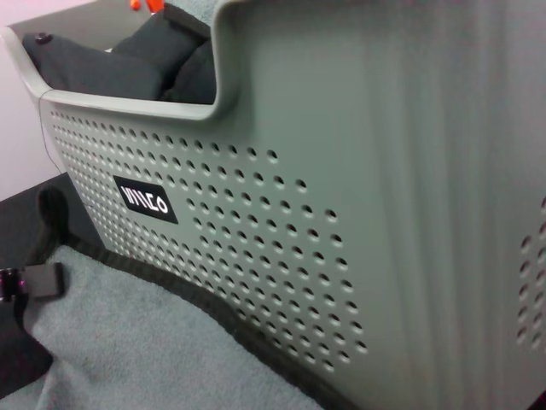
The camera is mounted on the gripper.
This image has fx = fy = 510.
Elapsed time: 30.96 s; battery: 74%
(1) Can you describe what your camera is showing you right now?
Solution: I see a grey-green storage bin close up, with a small black label on its side and dark items inside. A soft grey-blue cloth with a dark border lies in front of it. There is a pale wall at the left.
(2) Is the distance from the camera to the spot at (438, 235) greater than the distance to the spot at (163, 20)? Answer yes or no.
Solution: No
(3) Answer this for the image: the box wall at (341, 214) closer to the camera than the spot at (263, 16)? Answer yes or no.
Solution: No
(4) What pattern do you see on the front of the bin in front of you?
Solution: It has rows of small round holes.
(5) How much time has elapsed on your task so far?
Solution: 30.96 seconds
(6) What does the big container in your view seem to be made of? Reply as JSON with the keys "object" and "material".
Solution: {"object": "container", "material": "plastic"}
